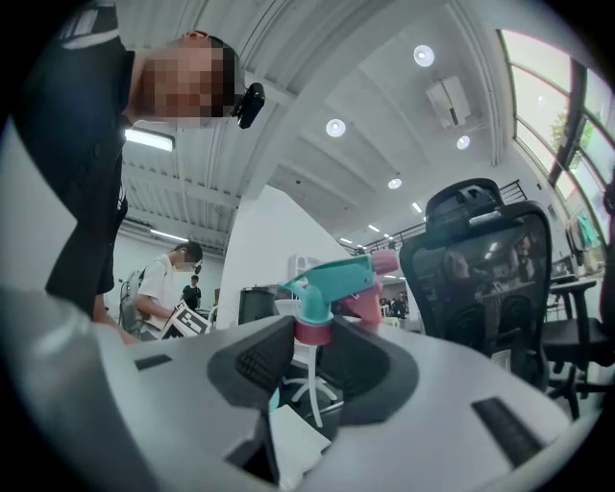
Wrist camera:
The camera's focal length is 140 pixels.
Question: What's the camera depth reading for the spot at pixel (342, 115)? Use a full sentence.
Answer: Measured from the camera, the spot at pixel (342, 115) is 9.6 ft away.

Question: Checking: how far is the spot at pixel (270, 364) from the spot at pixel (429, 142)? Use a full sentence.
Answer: The Euclidean distance from the spot at pixel (270, 364) to the spot at pixel (429, 142) measures 19.4 ft.

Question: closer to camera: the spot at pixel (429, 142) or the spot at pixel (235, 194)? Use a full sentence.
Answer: Of the spot at pixel (429, 142) and the spot at pixel (235, 194), the one in front from the camera's view is the spot at pixel (235, 194).

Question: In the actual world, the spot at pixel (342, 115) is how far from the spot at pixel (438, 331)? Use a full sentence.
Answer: Measured in 3D, the distance from the spot at pixel (342, 115) to the spot at pixel (438, 331) is 14.4 ft.

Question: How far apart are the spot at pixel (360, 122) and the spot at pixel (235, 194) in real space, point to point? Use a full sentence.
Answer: The spot at pixel (360, 122) and the spot at pixel (235, 194) are 11.9 ft apart.

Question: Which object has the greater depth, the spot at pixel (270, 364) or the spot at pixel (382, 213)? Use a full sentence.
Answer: Between the spot at pixel (270, 364) and the spot at pixel (382, 213), the object deeper in the scene is the spot at pixel (382, 213).

